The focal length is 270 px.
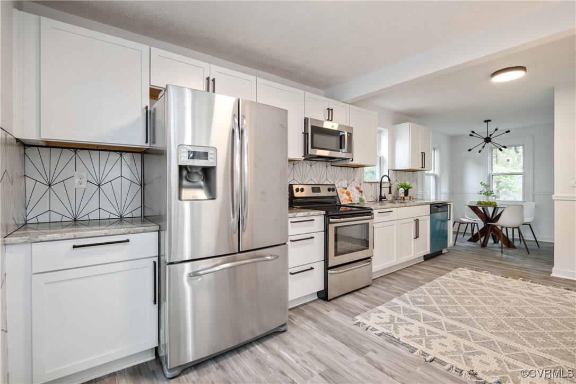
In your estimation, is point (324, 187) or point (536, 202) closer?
point (324, 187)

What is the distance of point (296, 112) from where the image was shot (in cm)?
291

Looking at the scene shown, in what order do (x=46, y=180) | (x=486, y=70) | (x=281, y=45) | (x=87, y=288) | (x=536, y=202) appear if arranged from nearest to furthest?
(x=87, y=288) < (x=46, y=180) < (x=281, y=45) < (x=486, y=70) < (x=536, y=202)

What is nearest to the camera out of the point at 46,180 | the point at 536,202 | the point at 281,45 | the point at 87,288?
the point at 87,288

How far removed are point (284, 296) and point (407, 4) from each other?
2.35 m

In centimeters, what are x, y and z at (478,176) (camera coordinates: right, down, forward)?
(468, -39, 661)

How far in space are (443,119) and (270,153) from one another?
470 cm

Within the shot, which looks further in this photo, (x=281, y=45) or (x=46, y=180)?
(x=281, y=45)

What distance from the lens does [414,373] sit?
1628mm

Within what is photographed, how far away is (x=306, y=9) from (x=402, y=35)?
94cm

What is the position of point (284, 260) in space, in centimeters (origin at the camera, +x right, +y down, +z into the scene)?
(-3, 53, 210)

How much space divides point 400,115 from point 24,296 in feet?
17.1

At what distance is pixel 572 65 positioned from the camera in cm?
292

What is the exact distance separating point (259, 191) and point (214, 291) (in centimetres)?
72

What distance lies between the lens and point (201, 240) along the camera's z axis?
1675mm

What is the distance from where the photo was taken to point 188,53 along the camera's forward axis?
259 centimetres

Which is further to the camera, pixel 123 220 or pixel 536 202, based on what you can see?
pixel 536 202

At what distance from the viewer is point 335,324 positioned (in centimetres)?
219

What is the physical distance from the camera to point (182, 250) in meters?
1.62

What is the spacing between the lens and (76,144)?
1.84 meters

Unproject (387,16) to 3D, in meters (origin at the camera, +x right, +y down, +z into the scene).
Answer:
(0.77, -1.36, 2.08)

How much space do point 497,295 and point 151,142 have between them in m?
3.52

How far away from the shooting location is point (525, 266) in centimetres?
379
